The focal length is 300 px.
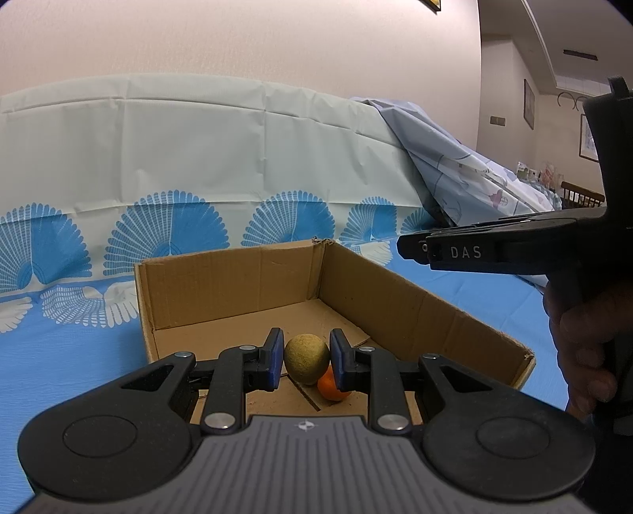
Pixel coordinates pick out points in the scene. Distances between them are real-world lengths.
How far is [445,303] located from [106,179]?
588 millimetres

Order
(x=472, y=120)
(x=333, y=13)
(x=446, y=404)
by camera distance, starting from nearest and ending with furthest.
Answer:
(x=446, y=404)
(x=333, y=13)
(x=472, y=120)

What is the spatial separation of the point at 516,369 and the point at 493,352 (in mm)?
33

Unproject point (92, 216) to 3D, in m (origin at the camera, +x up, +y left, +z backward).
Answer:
(0.091, 0.404, -0.438)

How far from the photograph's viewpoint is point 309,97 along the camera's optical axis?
0.70 meters

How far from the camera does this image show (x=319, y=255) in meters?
0.46

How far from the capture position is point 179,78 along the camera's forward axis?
0.50 m

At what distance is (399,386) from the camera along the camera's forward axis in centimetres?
7.6

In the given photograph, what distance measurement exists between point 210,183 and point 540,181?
11.147 ft

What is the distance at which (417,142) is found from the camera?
2.969 ft

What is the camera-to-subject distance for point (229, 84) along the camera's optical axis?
0.57 meters

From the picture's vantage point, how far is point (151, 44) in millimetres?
513

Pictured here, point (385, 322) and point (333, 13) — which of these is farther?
point (333, 13)

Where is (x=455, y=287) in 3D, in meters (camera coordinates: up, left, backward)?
(-0.054, -0.351, -0.641)

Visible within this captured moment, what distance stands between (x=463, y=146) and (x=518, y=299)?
0.57 metres

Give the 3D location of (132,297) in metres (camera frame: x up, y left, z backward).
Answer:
(-0.058, 0.310, -0.451)

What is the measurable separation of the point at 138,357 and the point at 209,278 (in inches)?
6.01

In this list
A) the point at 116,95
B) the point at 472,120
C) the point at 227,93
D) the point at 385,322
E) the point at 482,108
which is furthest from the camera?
the point at 482,108

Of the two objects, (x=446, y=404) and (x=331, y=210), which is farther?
(x=331, y=210)

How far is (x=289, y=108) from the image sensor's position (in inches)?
26.25

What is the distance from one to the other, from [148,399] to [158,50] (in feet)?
2.71

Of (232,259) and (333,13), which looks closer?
(232,259)

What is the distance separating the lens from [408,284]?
1.111 ft
